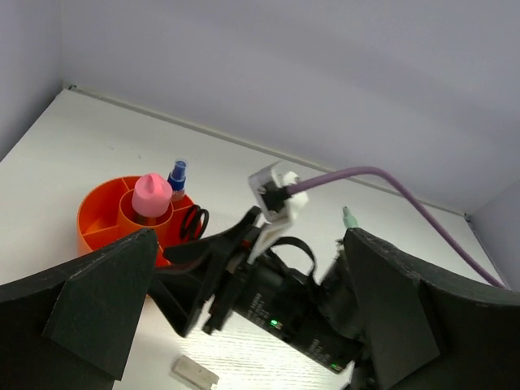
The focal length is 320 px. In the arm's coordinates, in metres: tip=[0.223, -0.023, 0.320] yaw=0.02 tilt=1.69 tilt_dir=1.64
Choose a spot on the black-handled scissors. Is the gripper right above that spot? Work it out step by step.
Black-handled scissors: at (196, 215)
Going straight down, the gripper lands: below the image
Offset right in the image ≈ -0.002 m
Offset up in the image ≈ 0.194 m
Image right, in the arm's axes = (cos(yaw), sin(yaw)) = (cos(0.02), sin(0.02)) = (1.000, 0.020)
Image up, in the arm's axes = (-sin(yaw), cos(yaw)) = (-0.020, 1.000)
Move = offset right × image right + offset up × image up = -0.002 × (1.000, 0.020) + 0.194 × (-0.020, 1.000) = (-0.006, 0.194) m
New position = tip + move = (0.223, -0.023) + (-0.006, 0.194) = (0.217, 0.171) m
Length of the move = √((-0.006)² + 0.194²) = 0.194 m
Lined up (within 0.02 m)? 0.194 ≥ 0.02, so no
